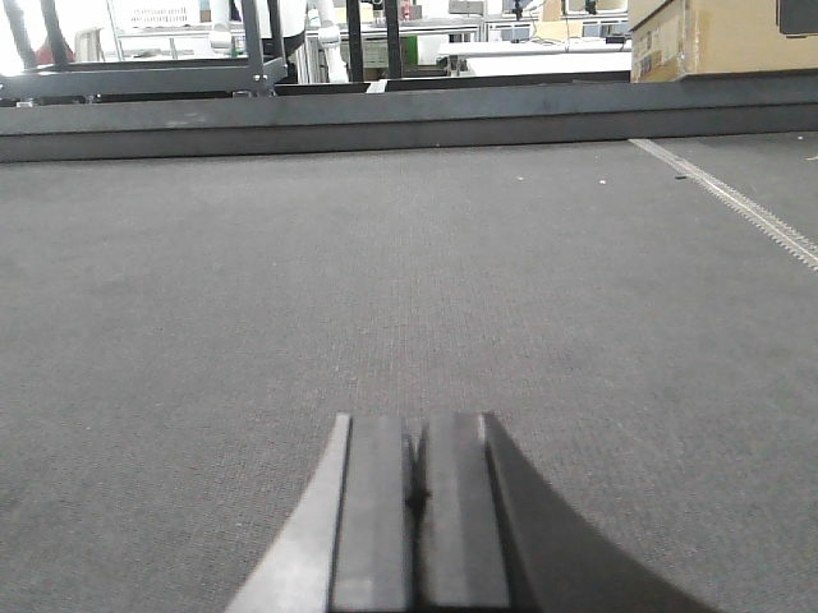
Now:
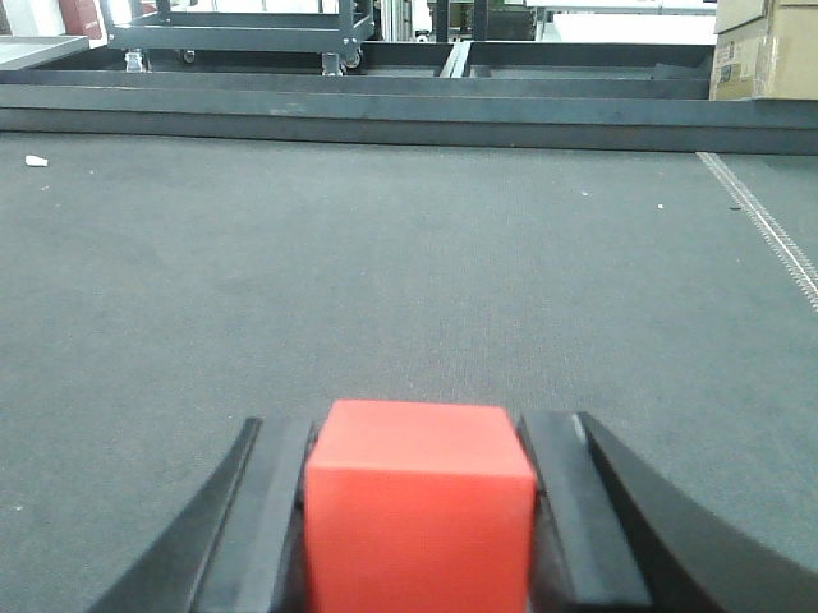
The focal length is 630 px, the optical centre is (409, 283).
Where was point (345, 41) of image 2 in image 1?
[256, 77]
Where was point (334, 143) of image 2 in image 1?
[242, 156]
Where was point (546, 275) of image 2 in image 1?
[490, 248]
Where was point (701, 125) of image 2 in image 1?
[630, 110]
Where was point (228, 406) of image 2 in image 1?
[86, 416]
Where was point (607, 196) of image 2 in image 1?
[545, 178]
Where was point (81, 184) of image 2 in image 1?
out of view
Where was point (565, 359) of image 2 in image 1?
[525, 324]
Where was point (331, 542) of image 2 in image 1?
out of view
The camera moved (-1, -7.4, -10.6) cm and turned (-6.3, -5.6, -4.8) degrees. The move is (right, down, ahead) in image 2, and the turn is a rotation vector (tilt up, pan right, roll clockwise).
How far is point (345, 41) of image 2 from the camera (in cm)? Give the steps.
Same point in image 1: (256, 77)
Lens distortion: small
Corrected for the turn = (256, 77) rotated by (6.3, 5.6, 4.8) degrees = (336, -8)
Shift in y = -8 - 41 = -49 px
Pixels from centre = -8 - 283 = -291 px
Depth = (focal length * move down - pixels from centre * move ahead) / shift = (630 * (-7.4) - (-291) * (-10.6)) / (-49) = (-4662 - 3084.6) / (-49) = -7746.6 / (-49) = 158.1 cm
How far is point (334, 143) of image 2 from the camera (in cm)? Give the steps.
Same point in image 1: (242, 156)
Lens distortion: small
Corrected for the turn = (242, 156) rotated by (6.3, 5.6, 4.8) degrees = (317, 74)
Shift in y = 74 - 143 = -69 px
Pixels from centre = 74 - 283 = -209 px
Depth = (focal length * move down - pixels from centre * move ahead) / shift = (630 * (-7.4) - (-209) * (-10.6)) / (-69) = (-4662 - 2215.4) / (-69) = -6877.4 / (-69) = 99.7 cm
